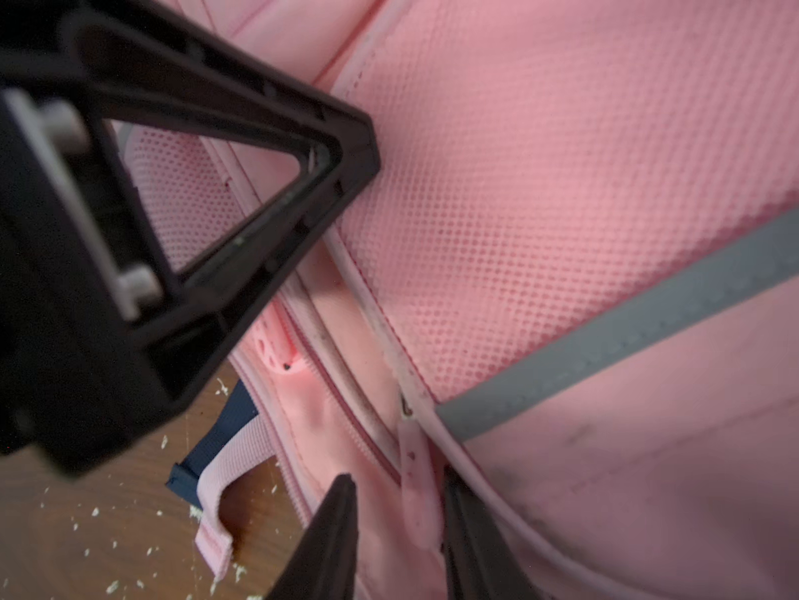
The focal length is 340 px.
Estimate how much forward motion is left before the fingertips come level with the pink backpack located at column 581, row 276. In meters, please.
0.006
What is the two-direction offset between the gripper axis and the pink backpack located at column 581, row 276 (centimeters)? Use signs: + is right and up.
[4.4, 5.9]
